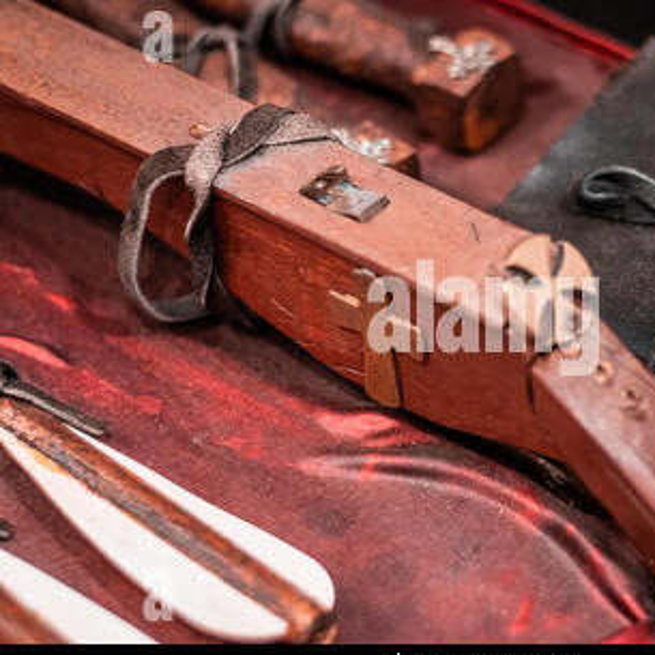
Query: Camera distance of the leather strap loop seen at x=198, y=222?
Result: 584 millimetres
Query: Which lies at the greater depth: the surface at x=355, y=78 or the surface at x=5, y=398?
Result: The surface at x=355, y=78
Query: Camera distance of the surface at x=187, y=125?
Result: 598 millimetres
Query: What is the distance between the camera and the surface at x=443, y=222?
Result: 558 millimetres
Query: Estimate the real-world distance between the surface at x=187, y=125 and the leather strap loop seen at x=198, y=222.
Result: 42 millimetres
